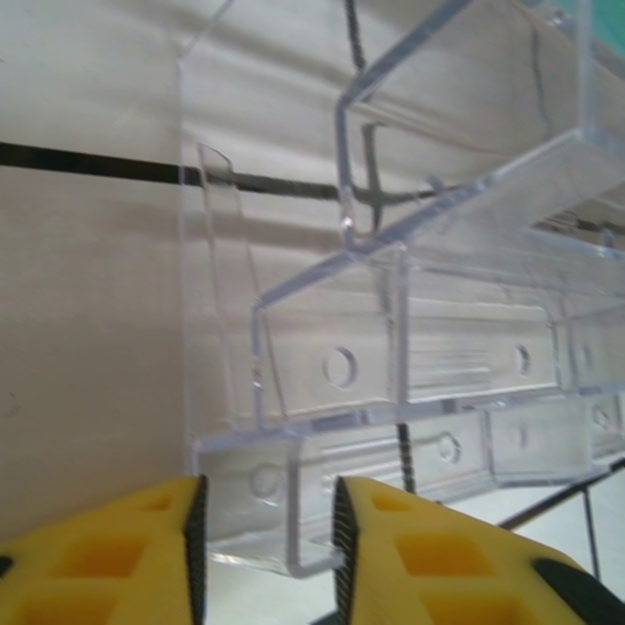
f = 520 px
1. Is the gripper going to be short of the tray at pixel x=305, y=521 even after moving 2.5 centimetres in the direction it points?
no
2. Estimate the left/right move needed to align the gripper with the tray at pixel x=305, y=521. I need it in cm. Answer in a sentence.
In the left-right direction, the tray at pixel x=305, y=521 is displaced from the claw by 0.8 centimetres right.
